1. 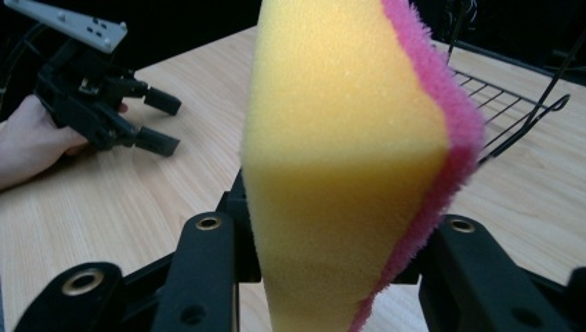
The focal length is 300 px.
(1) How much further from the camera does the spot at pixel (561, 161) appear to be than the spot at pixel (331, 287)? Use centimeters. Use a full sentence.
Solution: Behind the spot at pixel (331, 287), at a greater camera distance, sits the spot at pixel (561, 161), by 22.1 cm.
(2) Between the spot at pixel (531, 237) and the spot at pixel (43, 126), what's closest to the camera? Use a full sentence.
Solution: Weighing the spot at pixel (531, 237) against the spot at pixel (43, 126) for camera distance, the nearer is the spot at pixel (531, 237).
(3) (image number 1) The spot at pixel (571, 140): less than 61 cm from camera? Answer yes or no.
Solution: Yes
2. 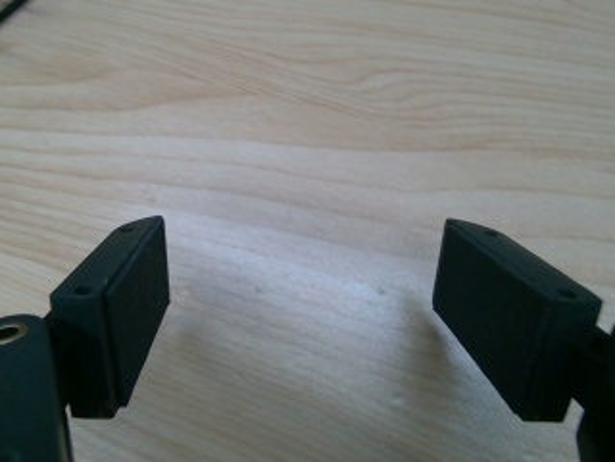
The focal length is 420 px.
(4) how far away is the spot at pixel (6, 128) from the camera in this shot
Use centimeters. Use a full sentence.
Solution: As far as I can tell, the spot at pixel (6, 128) is 14.3 cm from the camera.
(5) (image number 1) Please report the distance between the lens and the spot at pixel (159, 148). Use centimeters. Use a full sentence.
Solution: The spot at pixel (159, 148) lies at roughly 30.9 cm from the camera.
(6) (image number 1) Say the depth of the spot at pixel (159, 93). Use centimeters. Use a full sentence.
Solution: Relative to the camera, the spot at pixel (159, 93) sits at a depth of 36.2 cm.
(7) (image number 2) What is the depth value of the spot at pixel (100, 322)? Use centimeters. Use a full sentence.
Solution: The z-distance from the camera to the spot at pixel (100, 322) is 6.4 cm.
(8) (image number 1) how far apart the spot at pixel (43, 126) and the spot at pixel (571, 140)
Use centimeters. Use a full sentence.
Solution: A string stretched from the spot at pixel (43, 126) to the spot at pixel (571, 140) would measure 52.7 cm.
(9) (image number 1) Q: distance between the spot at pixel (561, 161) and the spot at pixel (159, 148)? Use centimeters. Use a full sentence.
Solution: The spot at pixel (159, 148) lies at a distance from the spot at pixel (561, 161) of about 39.4 cm.
